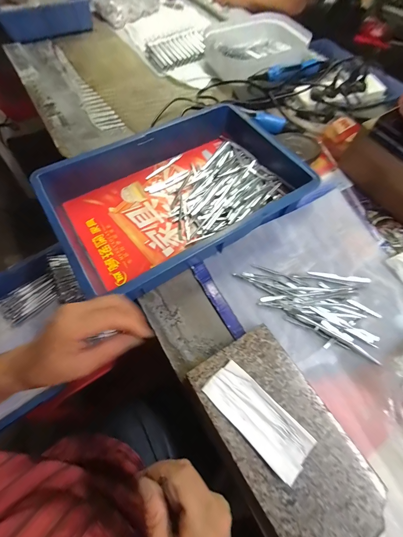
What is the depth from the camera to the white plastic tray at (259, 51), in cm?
68.9
